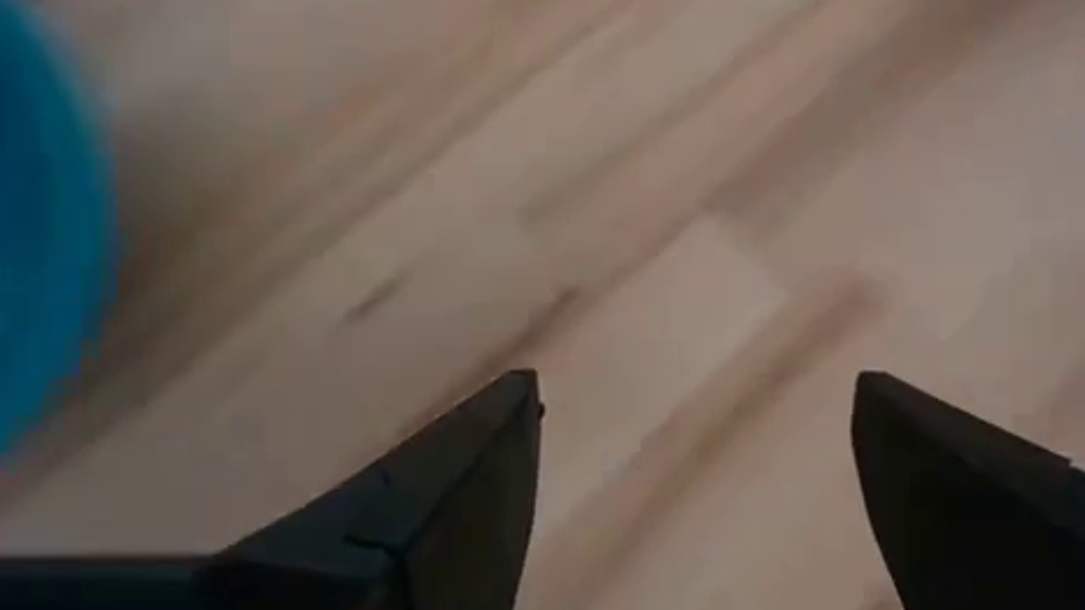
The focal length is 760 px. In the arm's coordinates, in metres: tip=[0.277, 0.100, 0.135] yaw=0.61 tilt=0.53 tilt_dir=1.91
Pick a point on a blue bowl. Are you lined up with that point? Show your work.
Blue bowl: pixel (1, 171)
Going straight down, the gripper lands at: (613, 409)
Offset right in the image: about -0.183 m
Offset up in the image: about 0.071 m
Image right, in the arm's axes = (cos(yaw), sin(yaw)) = (cos(0.61), sin(0.61)) = (0.820, 0.573)
Image up, in the arm's axes = (-sin(yaw), cos(yaw)) = (-0.573, 0.820)
Move = offset right * image right + offset up * image up = -0.183 * (0.820, 0.573) + 0.071 * (-0.573, 0.820) = (-0.191, -0.047) m
Goal = tip + move = (0.277, 0.100) + (-0.191, -0.047) = (0.086, 0.053) m
Length of the move = sqrt((-0.191)^2 + (-0.047)^2) = 0.197 m
Lined up (within 0.02 m)? 0.197 >= 0.02, so no
